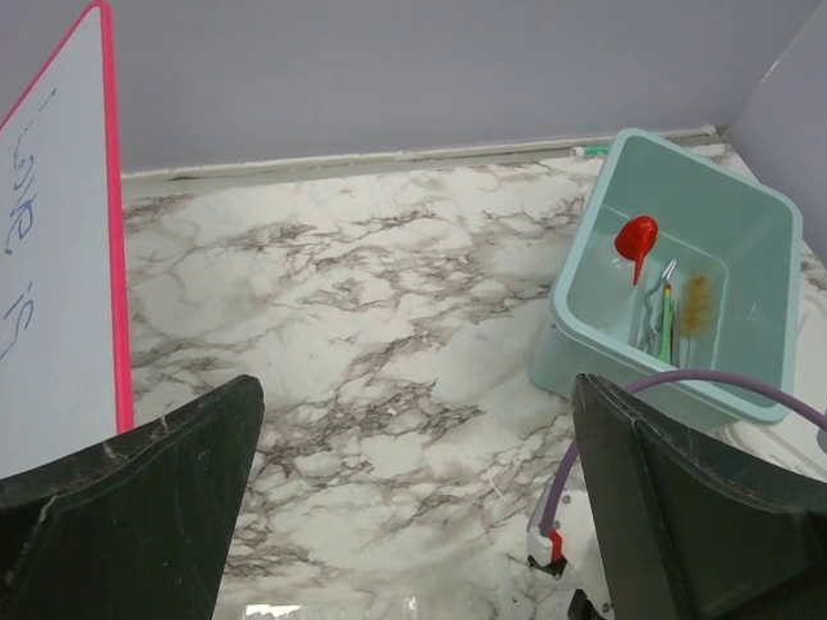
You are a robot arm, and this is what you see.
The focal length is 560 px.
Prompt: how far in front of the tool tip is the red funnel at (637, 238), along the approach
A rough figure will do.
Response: About 31 centimeters

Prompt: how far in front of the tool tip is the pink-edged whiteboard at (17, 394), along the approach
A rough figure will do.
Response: About 9 centimeters

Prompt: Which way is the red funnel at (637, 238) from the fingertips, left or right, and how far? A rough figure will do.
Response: Right: 19 centimeters

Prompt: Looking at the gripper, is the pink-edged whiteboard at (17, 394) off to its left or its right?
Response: Left

